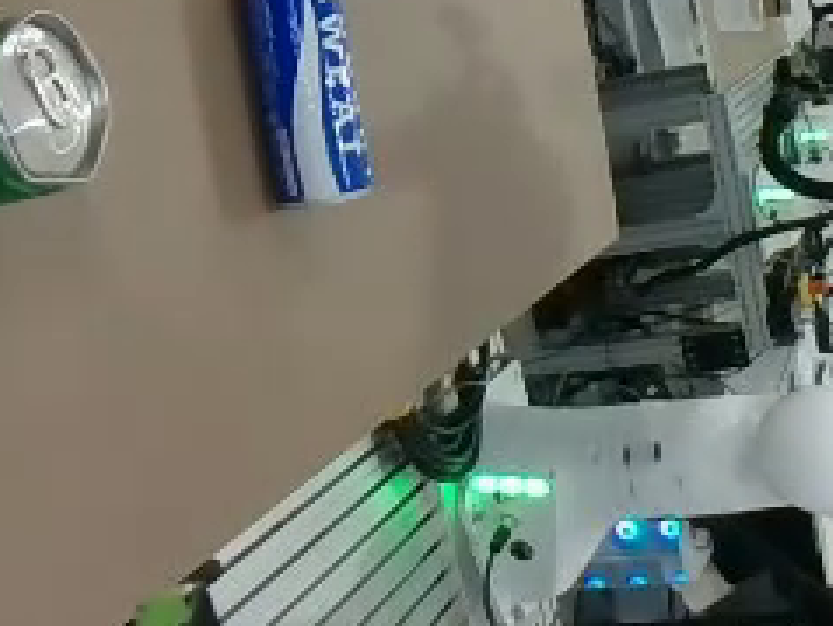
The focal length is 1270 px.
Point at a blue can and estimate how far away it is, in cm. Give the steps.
Pixel: (292, 5)
Edge pixels: (261, 92), (351, 76)
Size in the image = √((351 − 261)² + (92 − 76)²) = 91 px
Real size ≈ 5.0 cm
Depth = focal length × real size / size in the image = 1270 × 5.0 / 91 = 69.8 cm
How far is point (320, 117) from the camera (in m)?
0.673
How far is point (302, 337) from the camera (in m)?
0.706
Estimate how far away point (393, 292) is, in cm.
81.6
